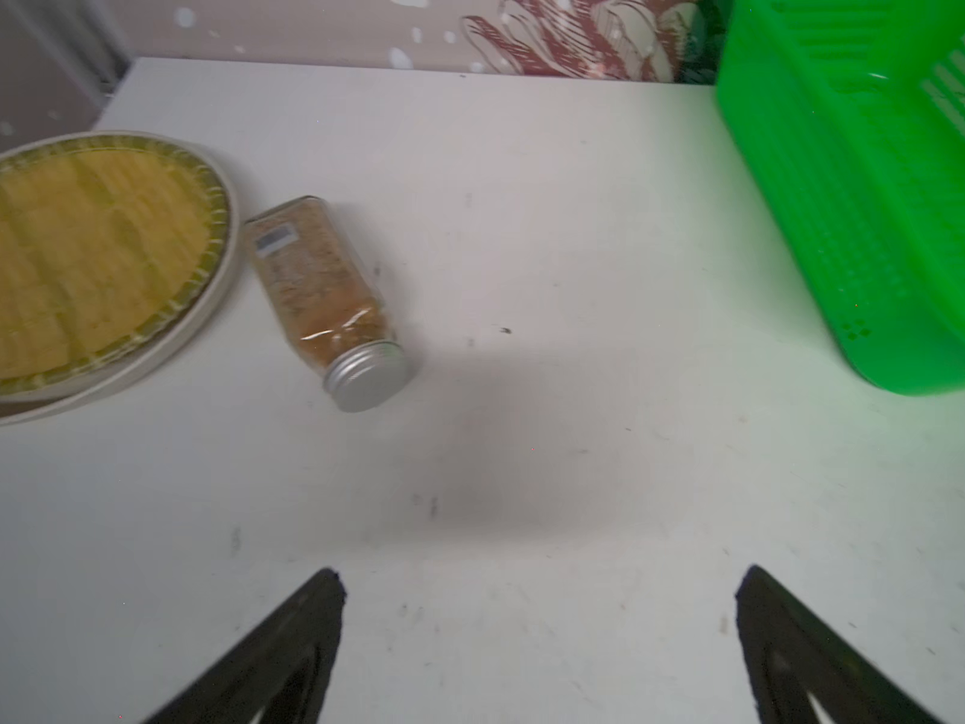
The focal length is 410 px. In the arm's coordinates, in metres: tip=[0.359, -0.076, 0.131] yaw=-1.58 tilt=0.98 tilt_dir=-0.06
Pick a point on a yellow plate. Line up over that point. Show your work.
Yellow plate: pixel (73, 263)
Going straight down, the gripper lands at: (521, 590)
Offset right in the picture ~ -0.281 m
Offset up in the picture ~ 0.166 m
Picture right, in the arm's axes = (cos(yaw), sin(yaw)) = (cos(-1.58), sin(-1.58)) = (-0.009, -1.000)
Picture up, in the arm's axes = (-sin(yaw), cos(yaw)) = (1.000, -0.009)
Move = offset right * picture right + offset up * picture up = -0.281 * (-0.009, -1.000) + 0.166 * (1.000, -0.009) = (0.169, 0.280) m
Target = tip + move = (0.359, -0.076) + (0.169, 0.280) = (0.528, 0.204) m
Length of the move = sqrt(0.169**2 + 0.280**2) = 0.327 m
Lined up to begin with (within 0.02 m)? 0.327 >= 0.02, so no
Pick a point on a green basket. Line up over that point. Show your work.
Green basket: pixel (869, 218)
Going straight down, the gripper lands at: (521, 590)
Offset right in the picture ~ 0.186 m
Offset up in the picture ~ 0.167 m
Picture right, in the arm's axes = (cos(yaw), sin(yaw)) = (cos(-1.58), sin(-1.58)) = (-0.009, -1.000)
Picture up, in the arm's axes = (-sin(yaw), cos(yaw)) = (1.000, -0.009)
Move = offset right * picture right + offset up * picture up = 0.186 * (-0.009, -1.000) + 0.167 * (1.000, -0.009) = (0.165, -0.188) m
Target = tip + move = (0.359, -0.076) + (0.165, -0.188) = (0.524, -0.264) m
Length of the move = sqrt(0.165**2 + (-0.188)**2) = 0.250 m
Lined up to begin with (within 0.02 m)? 0.250 >= 0.02, so no
